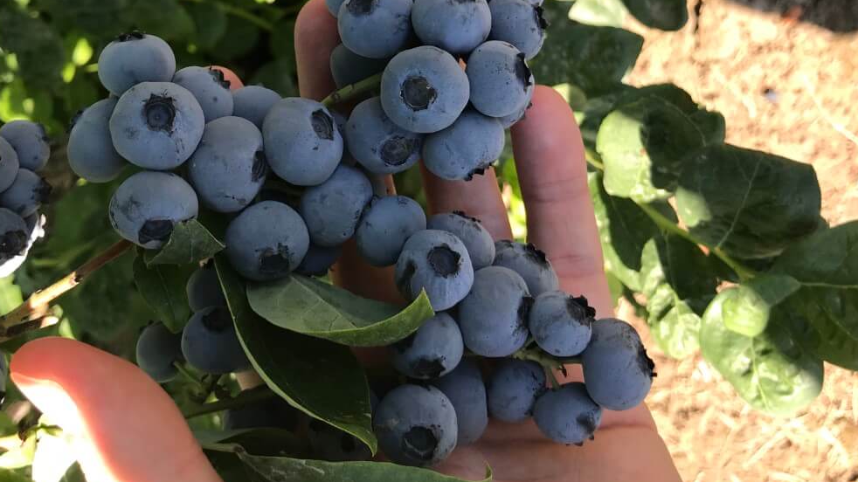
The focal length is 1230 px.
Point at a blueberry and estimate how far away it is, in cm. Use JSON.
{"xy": [156, 125], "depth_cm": 22.7}
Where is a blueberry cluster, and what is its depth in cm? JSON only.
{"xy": [438, 58], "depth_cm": 23.6}
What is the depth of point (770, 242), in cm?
33.6
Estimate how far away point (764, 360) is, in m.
0.326
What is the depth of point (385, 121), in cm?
24.5
